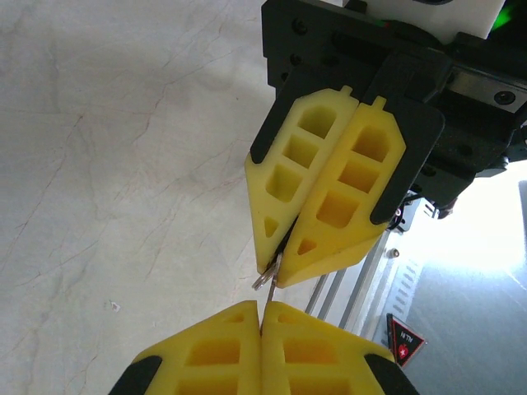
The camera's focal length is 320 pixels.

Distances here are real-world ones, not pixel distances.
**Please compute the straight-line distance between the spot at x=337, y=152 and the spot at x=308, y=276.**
0.041 m

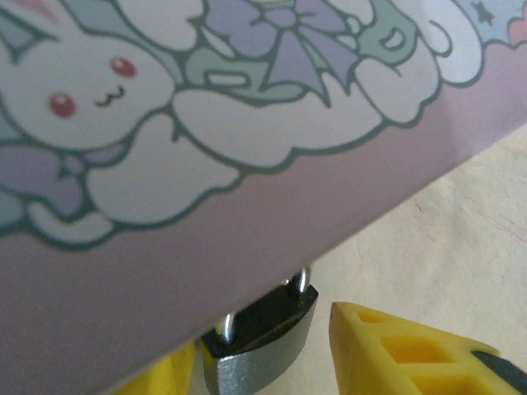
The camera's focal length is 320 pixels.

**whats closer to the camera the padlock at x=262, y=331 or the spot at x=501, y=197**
the padlock at x=262, y=331

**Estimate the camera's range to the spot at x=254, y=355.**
0.078 m

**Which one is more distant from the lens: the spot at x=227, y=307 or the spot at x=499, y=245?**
the spot at x=499, y=245

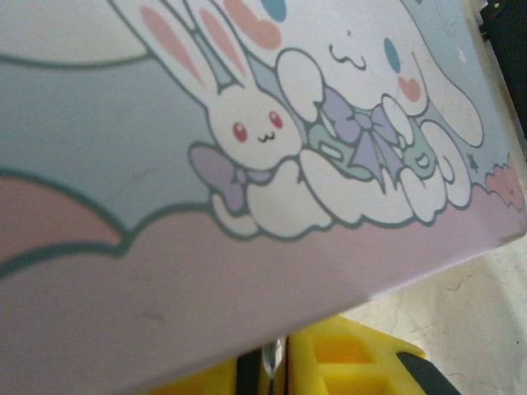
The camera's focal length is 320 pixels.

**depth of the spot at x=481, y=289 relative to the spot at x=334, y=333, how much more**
0.175 m

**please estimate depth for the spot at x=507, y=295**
0.277 m

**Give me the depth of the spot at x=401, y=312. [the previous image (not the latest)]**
0.127 m

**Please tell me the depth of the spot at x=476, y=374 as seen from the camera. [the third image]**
0.207 m

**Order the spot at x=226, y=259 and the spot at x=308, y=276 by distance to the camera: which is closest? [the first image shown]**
the spot at x=308, y=276

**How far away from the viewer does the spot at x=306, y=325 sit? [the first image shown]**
0.075 m

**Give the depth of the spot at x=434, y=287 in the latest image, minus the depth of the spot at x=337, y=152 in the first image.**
0.100 m

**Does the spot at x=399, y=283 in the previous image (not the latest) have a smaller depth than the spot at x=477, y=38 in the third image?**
yes

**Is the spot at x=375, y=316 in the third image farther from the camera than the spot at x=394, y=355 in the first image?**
no

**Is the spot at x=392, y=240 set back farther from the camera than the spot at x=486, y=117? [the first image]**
yes

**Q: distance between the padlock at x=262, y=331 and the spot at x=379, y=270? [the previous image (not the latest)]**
0.069 m

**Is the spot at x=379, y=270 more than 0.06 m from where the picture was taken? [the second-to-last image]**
yes

